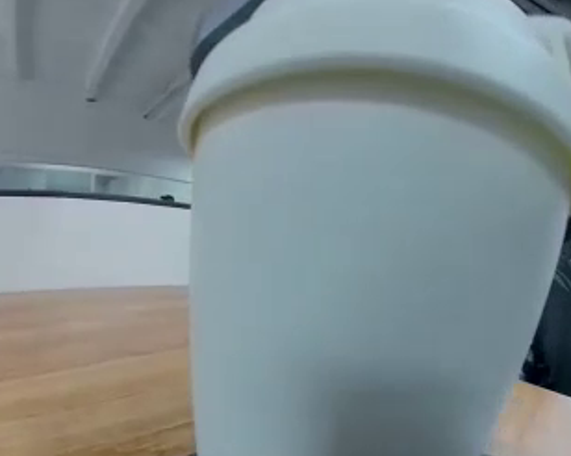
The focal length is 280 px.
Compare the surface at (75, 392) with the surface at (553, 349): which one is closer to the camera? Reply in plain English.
That would be the surface at (75, 392).
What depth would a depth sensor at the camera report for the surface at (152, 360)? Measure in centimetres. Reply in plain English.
Approximately 29.9 cm.
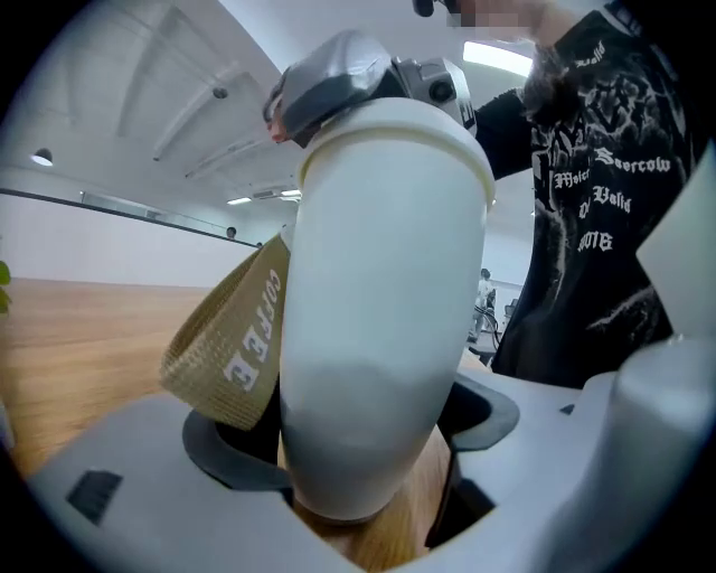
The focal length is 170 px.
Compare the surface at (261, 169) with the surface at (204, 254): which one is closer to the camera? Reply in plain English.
That would be the surface at (204, 254).
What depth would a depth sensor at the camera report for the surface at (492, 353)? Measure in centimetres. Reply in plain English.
Approximately 73.7 cm.
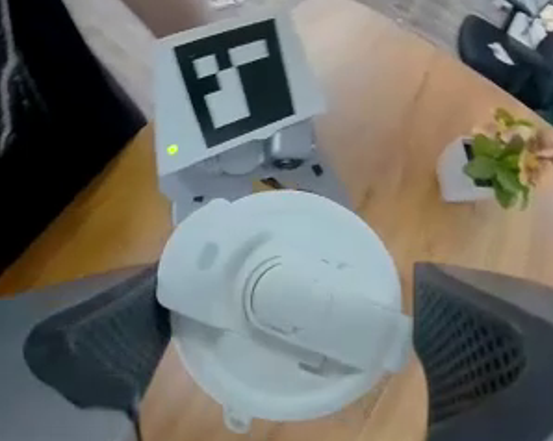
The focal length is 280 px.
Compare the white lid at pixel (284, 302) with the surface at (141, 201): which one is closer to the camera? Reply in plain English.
That would be the white lid at pixel (284, 302).
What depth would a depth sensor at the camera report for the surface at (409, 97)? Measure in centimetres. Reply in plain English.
Approximately 37.3 cm.
